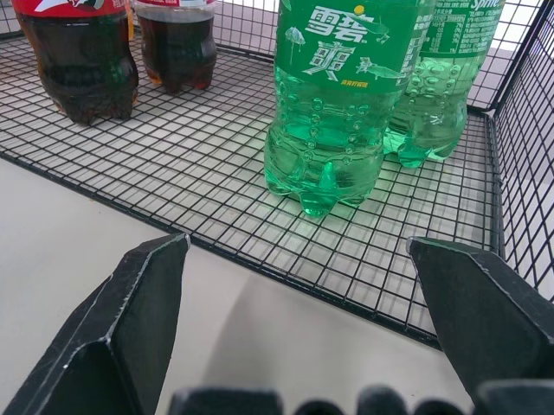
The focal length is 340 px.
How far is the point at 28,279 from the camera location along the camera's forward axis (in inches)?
5.55

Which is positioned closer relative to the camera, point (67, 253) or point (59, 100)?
point (67, 253)

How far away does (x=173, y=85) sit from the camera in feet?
0.978

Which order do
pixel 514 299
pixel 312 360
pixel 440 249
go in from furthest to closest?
pixel 312 360 → pixel 440 249 → pixel 514 299

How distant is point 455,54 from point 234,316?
0.187 m

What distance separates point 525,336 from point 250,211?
0.142 meters

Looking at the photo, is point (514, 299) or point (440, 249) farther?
point (440, 249)

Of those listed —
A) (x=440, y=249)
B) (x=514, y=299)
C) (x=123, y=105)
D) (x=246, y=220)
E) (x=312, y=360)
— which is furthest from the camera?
(x=123, y=105)

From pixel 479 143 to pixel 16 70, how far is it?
41.6 centimetres

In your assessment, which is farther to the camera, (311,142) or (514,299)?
(311,142)

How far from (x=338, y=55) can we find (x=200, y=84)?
204 mm

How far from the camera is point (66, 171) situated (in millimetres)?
200

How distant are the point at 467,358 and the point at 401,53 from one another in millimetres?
114

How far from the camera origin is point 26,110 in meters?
0.257

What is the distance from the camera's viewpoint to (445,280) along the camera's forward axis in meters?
0.084

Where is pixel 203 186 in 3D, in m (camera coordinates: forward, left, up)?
(0.203, 0.040, 0.013)

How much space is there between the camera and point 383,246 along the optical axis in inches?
6.97

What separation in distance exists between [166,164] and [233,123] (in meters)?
0.080

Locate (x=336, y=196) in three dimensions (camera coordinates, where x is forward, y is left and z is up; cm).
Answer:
(18.5, -3.5, 0.7)

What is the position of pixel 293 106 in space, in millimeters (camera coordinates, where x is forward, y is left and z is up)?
(162, -10, 49)

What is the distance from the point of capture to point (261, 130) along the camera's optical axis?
268 mm

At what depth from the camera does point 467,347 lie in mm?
74

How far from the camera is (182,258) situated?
97mm
